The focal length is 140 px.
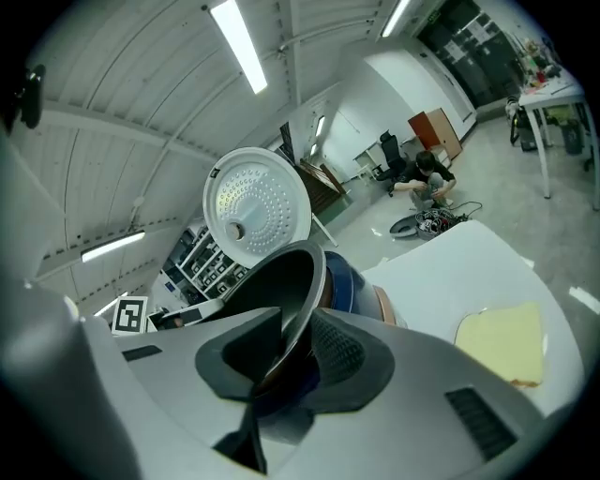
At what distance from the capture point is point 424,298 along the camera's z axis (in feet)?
0.72

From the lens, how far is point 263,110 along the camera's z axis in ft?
7.03

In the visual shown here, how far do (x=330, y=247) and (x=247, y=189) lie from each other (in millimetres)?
2563

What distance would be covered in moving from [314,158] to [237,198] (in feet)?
18.05

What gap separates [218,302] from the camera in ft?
0.69

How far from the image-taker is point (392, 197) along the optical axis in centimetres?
232.4

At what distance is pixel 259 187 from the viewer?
0.27 metres

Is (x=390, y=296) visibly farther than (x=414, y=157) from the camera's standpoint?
No

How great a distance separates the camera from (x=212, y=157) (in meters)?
2.14

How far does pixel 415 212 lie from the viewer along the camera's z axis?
59.12 inches

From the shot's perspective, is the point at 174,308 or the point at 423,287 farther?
the point at 174,308

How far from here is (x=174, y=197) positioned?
234.6 cm

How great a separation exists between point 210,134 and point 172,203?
1721 millimetres

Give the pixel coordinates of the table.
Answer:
(450, 272)

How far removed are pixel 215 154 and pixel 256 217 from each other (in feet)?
9.88

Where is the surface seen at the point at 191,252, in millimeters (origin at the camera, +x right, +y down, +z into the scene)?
(-2437, 355, 2816)

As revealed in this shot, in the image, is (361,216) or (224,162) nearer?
(224,162)

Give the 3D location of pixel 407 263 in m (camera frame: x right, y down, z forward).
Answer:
(0.297, 0.072, 0.324)
